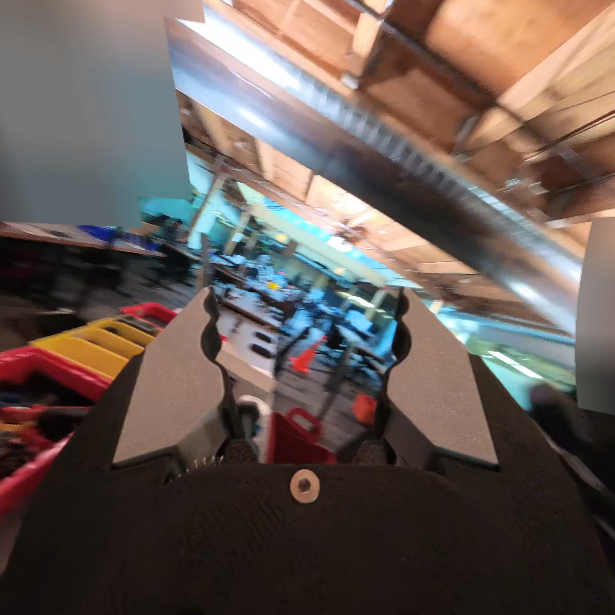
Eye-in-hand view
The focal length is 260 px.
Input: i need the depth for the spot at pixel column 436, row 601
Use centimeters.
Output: The depth is 3.8 centimeters.
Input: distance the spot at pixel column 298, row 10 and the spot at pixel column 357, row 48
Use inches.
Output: Straight line: 32.2 inches.
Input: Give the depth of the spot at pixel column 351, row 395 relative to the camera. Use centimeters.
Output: Estimated at 448.6 centimeters.
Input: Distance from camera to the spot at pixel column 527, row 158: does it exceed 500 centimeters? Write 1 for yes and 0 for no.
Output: 0
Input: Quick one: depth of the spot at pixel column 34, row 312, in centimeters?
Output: 219.6 centimeters.
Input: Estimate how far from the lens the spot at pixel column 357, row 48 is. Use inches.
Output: It's about 78.1 inches away.
